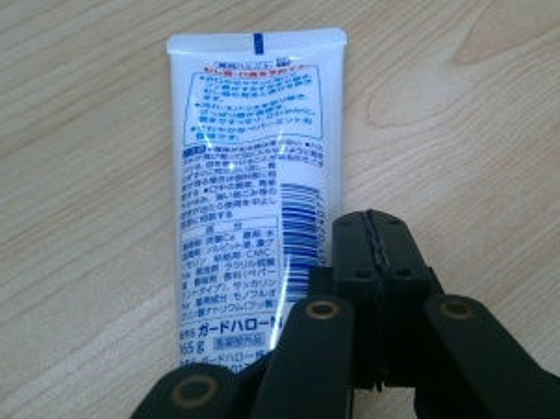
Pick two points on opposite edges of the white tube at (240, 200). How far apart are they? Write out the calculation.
True size ≈ 4.6 cm
Edge pixels: (179, 203), (340, 197)
Size in the image = √((340 - 179)² + (203 - 197)²) = 161 px
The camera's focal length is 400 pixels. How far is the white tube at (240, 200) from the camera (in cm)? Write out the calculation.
Depth = focal length · true size / size in the image = 400 · 4.6 / 161 = 11.4 cm
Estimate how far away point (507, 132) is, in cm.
14.5
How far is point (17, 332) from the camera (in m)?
0.117
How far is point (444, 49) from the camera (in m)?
0.152
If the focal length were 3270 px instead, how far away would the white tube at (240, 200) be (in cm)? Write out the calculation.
Depth = focal length · true size / size in the image = 3270 · 4.6 / 161 = 93.4 cm
